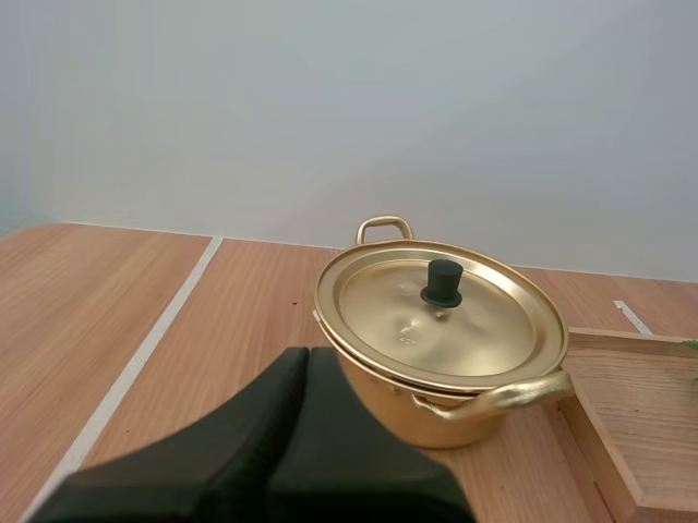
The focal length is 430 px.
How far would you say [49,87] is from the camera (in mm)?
413

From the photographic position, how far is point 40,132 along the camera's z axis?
1.430ft

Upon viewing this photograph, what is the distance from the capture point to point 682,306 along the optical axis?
0.460 m

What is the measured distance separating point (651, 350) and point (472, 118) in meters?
0.267

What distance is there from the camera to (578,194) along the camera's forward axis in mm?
460

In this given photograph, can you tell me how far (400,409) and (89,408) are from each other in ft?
0.653

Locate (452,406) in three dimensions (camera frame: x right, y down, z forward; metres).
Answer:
(0.050, 0.078, 0.223)

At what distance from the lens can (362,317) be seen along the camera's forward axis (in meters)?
0.271

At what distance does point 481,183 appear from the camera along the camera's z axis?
1.498ft

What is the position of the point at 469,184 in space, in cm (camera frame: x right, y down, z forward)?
(12.1, -8.2, 45.7)

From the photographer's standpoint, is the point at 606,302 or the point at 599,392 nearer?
the point at 599,392

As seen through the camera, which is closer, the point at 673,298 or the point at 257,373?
the point at 257,373

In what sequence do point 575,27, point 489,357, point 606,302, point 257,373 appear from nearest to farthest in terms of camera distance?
point 489,357 → point 257,373 → point 575,27 → point 606,302

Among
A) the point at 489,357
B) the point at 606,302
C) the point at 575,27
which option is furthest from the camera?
the point at 606,302

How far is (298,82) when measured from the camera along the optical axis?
40.8 centimetres

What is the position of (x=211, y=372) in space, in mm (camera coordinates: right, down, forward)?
(-106, 82, 309)

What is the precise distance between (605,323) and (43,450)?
0.465 meters

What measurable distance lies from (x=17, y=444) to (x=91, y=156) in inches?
12.24

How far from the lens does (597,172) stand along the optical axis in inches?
17.63

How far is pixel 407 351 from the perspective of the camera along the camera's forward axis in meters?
0.247

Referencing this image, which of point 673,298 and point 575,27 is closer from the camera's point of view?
point 575,27

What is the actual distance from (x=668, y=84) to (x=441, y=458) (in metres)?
0.408

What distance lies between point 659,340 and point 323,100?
373mm
